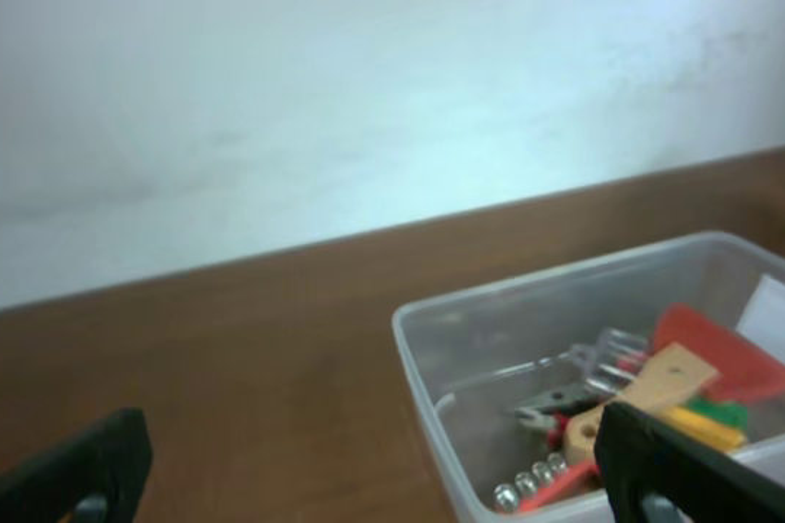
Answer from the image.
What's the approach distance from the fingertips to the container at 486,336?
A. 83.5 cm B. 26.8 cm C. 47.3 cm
B. 26.8 cm
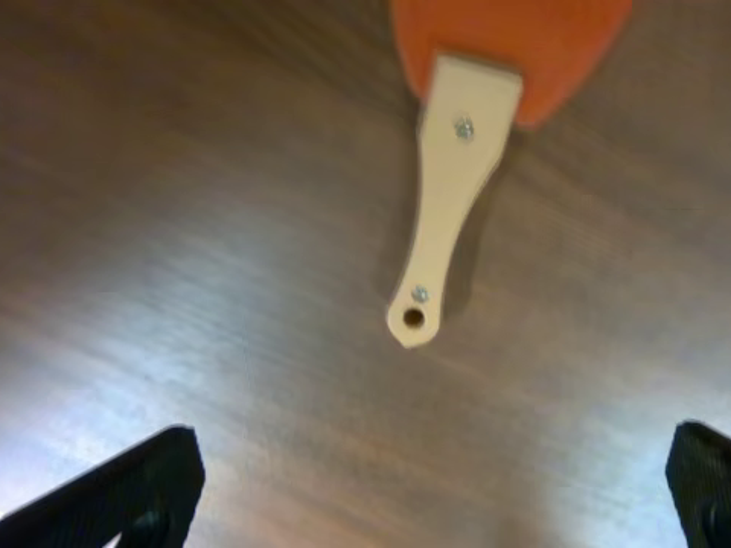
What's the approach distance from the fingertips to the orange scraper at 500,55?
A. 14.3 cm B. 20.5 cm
A. 14.3 cm
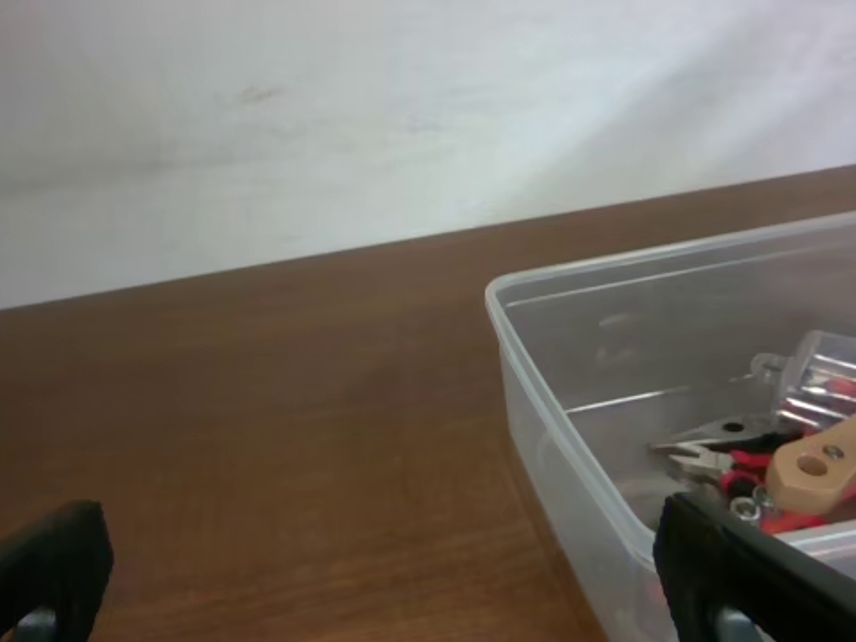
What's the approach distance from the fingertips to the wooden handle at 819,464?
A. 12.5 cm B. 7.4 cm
A. 12.5 cm
